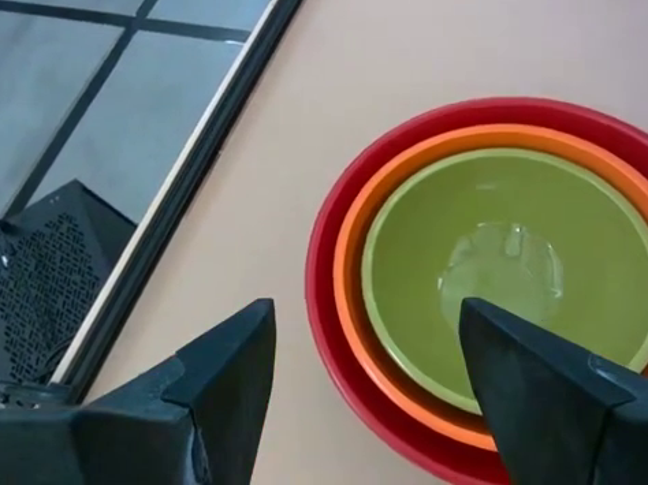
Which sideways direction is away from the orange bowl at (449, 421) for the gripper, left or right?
left
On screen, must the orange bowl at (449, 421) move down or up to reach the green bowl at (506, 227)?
up
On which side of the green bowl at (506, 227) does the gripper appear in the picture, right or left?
left
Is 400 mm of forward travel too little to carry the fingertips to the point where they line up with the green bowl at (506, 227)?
no
